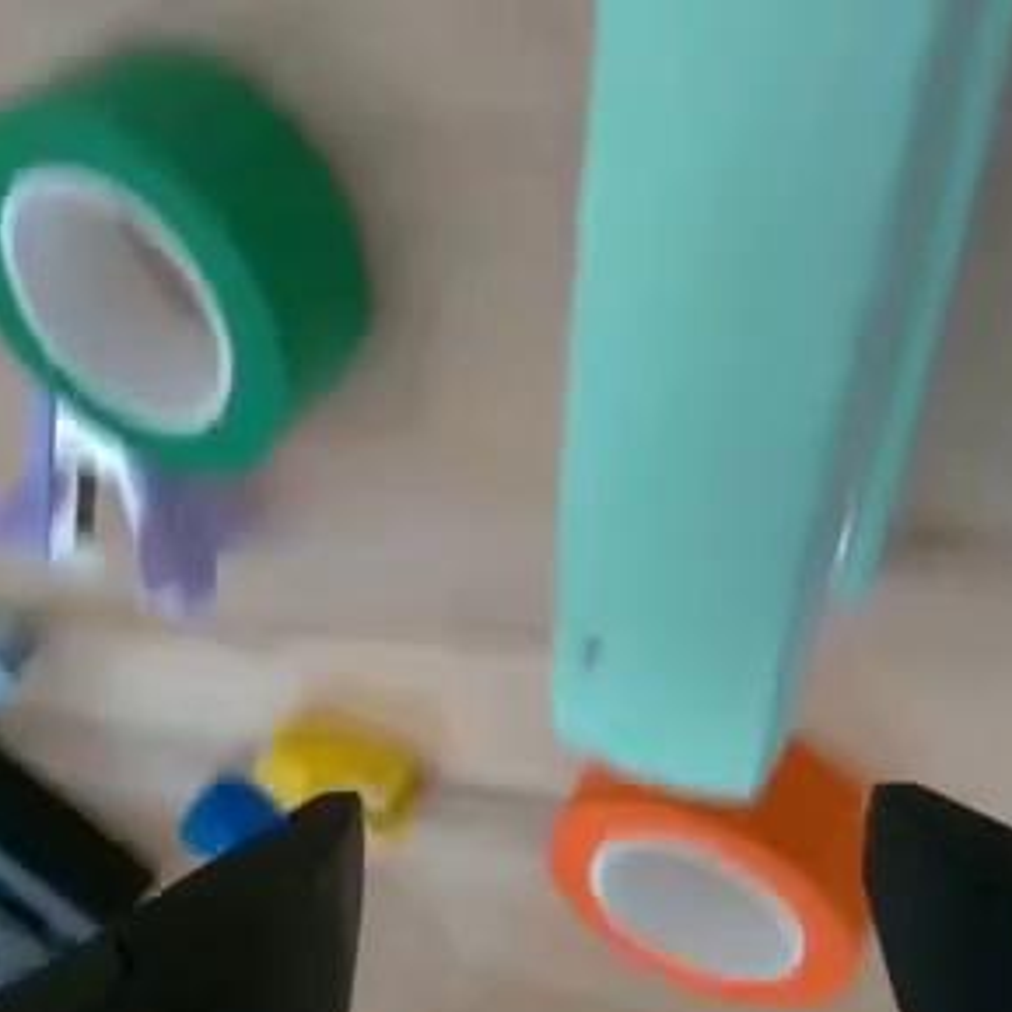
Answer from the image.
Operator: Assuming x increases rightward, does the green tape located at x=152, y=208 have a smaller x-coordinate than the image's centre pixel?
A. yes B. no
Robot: A
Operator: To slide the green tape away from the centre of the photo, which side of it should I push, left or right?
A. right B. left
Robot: A
